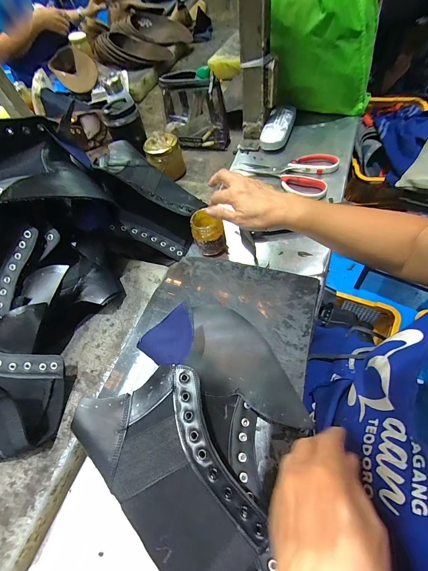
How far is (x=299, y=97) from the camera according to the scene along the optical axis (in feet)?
2.246

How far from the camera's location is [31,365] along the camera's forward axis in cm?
36.4

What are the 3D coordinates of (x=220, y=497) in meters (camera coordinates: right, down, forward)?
(0.005, 0.202, 0.230)

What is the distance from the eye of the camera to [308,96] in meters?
0.674

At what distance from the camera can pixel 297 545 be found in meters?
0.136

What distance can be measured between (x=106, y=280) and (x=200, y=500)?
35.1 cm

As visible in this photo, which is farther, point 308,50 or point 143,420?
point 308,50

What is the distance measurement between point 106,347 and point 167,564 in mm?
276

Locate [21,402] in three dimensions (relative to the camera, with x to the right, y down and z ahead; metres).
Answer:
(-0.267, 0.165, 0.350)

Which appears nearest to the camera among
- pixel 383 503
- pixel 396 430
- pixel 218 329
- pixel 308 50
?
pixel 383 503

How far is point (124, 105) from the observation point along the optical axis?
64.5cm

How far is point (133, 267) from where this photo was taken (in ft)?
1.622

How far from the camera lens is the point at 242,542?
212mm

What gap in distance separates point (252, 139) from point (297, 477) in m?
0.735

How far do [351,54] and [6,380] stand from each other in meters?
0.889

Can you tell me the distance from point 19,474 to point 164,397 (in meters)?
0.233

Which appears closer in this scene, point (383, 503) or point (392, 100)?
point (383, 503)

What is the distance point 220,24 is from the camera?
1394mm

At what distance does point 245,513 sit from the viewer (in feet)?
0.714

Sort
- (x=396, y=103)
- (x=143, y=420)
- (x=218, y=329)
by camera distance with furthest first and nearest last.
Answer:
(x=396, y=103) > (x=218, y=329) > (x=143, y=420)

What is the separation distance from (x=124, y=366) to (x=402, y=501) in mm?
333

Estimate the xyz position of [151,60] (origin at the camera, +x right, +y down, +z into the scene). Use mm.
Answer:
(-219, -771, 1013)

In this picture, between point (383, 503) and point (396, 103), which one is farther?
point (396, 103)
